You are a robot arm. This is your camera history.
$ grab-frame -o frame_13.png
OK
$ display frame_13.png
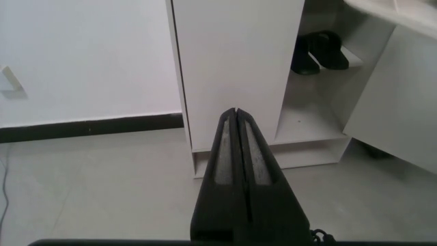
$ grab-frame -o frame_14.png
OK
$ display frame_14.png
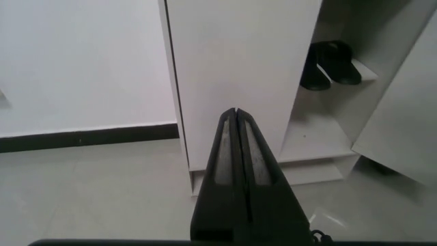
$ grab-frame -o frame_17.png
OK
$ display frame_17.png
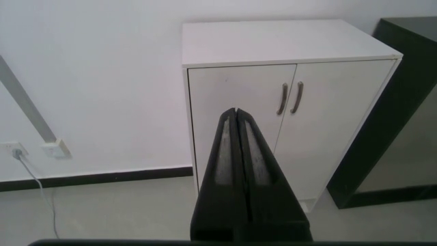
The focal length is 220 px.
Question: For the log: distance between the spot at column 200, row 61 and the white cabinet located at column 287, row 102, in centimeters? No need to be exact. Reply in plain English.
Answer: distance from the spot at column 200, row 61 to the white cabinet located at column 287, row 102 is roughly 25 centimetres

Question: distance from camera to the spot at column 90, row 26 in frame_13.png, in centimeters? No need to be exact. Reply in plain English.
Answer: As far as I can tell, the spot at column 90, row 26 in frame_13.png is 65 centimetres from the camera.

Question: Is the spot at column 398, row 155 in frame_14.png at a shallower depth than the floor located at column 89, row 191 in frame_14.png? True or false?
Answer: true

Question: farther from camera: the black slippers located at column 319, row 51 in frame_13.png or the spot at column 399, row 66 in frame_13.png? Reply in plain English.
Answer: Of the black slippers located at column 319, row 51 in frame_13.png and the spot at column 399, row 66 in frame_13.png, the camera is farther from the black slippers located at column 319, row 51 in frame_13.png.

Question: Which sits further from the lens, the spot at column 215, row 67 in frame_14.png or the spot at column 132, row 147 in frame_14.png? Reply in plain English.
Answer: Of the pair the spot at column 132, row 147 in frame_14.png and the spot at column 215, row 67 in frame_14.png, the one farther out is the spot at column 132, row 147 in frame_14.png.

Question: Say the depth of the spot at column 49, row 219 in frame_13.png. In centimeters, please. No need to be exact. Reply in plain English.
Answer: The distance between the lens and the spot at column 49, row 219 in frame_13.png is 66 centimetres.

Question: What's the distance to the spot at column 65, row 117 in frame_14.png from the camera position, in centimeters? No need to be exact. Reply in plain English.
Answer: The spot at column 65, row 117 in frame_14.png has a depth from the camera of 76 centimetres.

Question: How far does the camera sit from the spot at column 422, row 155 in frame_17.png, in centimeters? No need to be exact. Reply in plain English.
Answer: The distance between the lens and the spot at column 422, row 155 in frame_17.png is 84 centimetres.

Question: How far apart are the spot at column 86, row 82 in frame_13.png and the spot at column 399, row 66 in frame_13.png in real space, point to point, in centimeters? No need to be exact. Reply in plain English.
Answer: Straight-line distance, the spot at column 86, row 82 in frame_13.png to the spot at column 399, row 66 in frame_13.png: 91 centimetres.

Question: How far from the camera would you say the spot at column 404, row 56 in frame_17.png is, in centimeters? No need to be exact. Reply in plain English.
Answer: The spot at column 404, row 56 in frame_17.png appears at a camera distance of 66 centimetres.

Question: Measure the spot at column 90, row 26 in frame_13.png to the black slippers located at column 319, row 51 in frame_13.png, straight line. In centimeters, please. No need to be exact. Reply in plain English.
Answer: Taking depth into account, the spot at column 90, row 26 in frame_13.png and the black slippers located at column 319, row 51 in frame_13.png are 67 centimetres apart.

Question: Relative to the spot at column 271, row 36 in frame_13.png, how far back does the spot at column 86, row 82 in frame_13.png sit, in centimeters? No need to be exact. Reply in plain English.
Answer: Compared with the spot at column 271, row 36 in frame_13.png, the spot at column 86, row 82 in frame_13.png is farther from the lens by 30 centimetres.

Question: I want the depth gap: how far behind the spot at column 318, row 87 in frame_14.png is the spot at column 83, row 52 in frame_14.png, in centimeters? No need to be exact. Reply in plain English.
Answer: The front-to-back separation from the spot at column 318, row 87 in frame_14.png back to the spot at column 83, row 52 in frame_14.png is 12 centimetres.

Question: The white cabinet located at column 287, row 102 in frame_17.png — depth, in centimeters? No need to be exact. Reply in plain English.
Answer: From where the picture was taken, the white cabinet located at column 287, row 102 in frame_17.png is about 57 centimetres away.

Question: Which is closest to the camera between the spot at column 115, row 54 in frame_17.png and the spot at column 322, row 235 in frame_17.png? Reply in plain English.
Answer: Of the spot at column 115, row 54 in frame_17.png and the spot at column 322, row 235 in frame_17.png, the shallower in depth is the spot at column 115, row 54 in frame_17.png.

